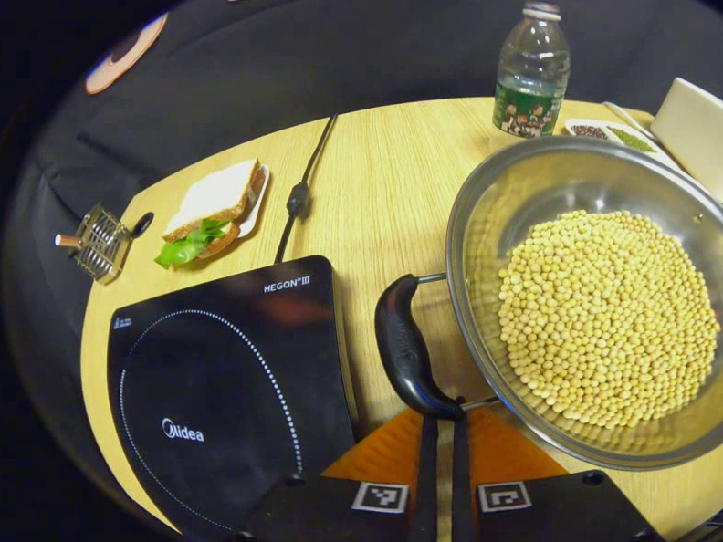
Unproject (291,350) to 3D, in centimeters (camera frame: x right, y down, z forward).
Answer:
(-4.2, 5.1, 15.8)

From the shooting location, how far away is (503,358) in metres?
0.148

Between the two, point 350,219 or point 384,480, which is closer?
point 384,480

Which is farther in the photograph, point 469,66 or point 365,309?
point 469,66

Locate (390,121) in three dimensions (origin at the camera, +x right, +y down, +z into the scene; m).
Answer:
(0.028, -0.253, 0.380)

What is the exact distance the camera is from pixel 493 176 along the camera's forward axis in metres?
0.159

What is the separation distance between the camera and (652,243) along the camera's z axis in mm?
146

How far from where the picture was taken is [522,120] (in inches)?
7.66

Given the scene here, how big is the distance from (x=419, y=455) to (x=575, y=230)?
210mm

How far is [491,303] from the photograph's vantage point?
0.166 meters

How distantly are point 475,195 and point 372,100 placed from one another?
1.297 ft

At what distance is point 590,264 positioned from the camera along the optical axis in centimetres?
16.1

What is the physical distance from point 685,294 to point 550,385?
15.3 centimetres

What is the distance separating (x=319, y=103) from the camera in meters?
0.423

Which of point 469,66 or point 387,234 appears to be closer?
point 387,234

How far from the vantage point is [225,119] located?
424 mm

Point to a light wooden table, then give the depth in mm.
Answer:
(384,185), 289 mm

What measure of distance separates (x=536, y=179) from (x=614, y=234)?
8.7 cm
